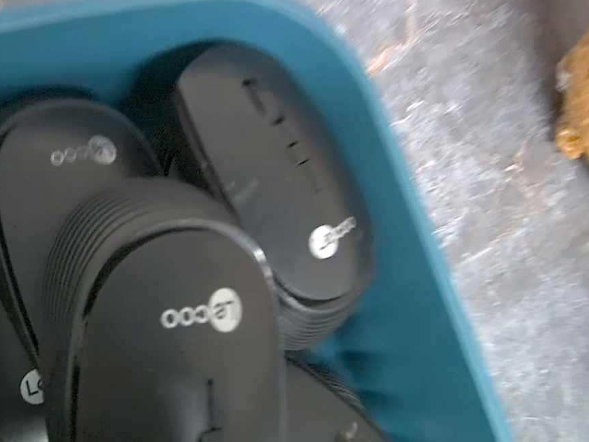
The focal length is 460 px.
[request] Estimate depth: the black mouse at (173, 361). Reply in plain English.
[reply] Measured from the camera, the black mouse at (173, 361) is 0.088 metres away.
[request] Say which is nearer to the lens: pixel (138, 378) or pixel (302, 273). Reply in plain English.
[reply] The nearer to the camera, of pixel (138, 378) and pixel (302, 273), is pixel (138, 378).
[request] Is pixel (562, 395) at less than 0.2 metres from the camera?
[reply] No
[request] How much extra depth does pixel (307, 47) have over pixel (196, 7)? Reply in plain English.
[reply] Pixel (307, 47) is farther from the camera than pixel (196, 7) by 0.026 metres.
[request] Along the viewing direction, how far away is pixel (208, 49)? Reply in plain English.
[reply] Pixel (208, 49) has a depth from the camera of 0.146 metres.
[request] Quick one: depth of pixel (225, 290)? Reply in plain English.
[reply] From the viewpoint of this photo, pixel (225, 290) is 0.095 metres away.
[request] dist pixel (307, 47) to pixel (208, 49)? Reply in plain English.
[reply] The distance separating pixel (307, 47) and pixel (208, 49) is roughly 0.036 metres.
